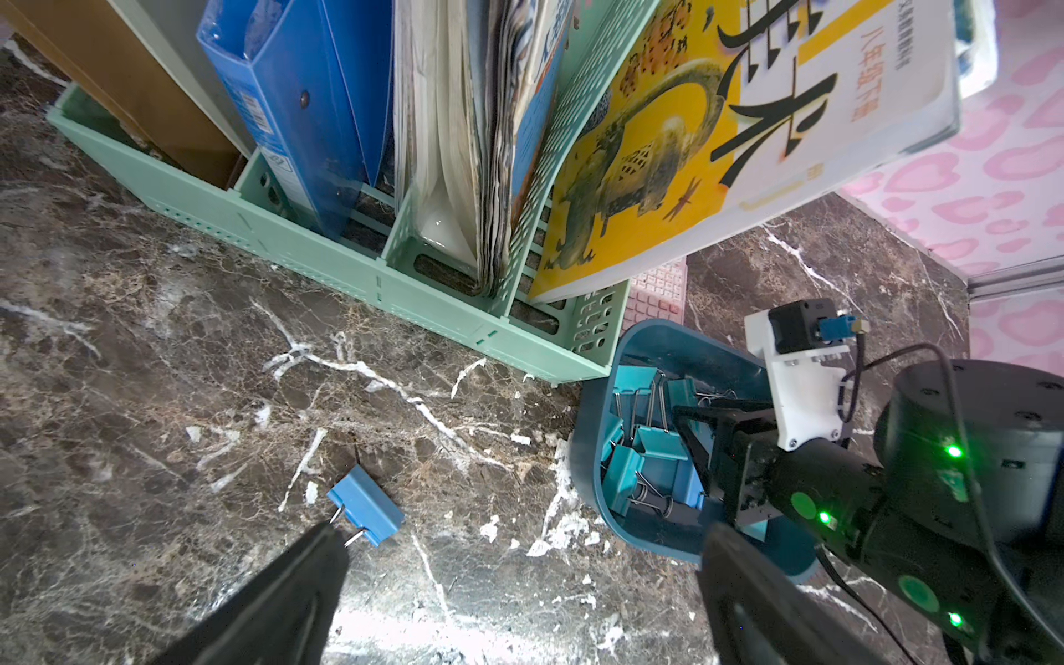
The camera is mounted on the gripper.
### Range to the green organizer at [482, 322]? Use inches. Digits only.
10

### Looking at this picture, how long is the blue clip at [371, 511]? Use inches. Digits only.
2

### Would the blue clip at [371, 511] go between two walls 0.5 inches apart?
No

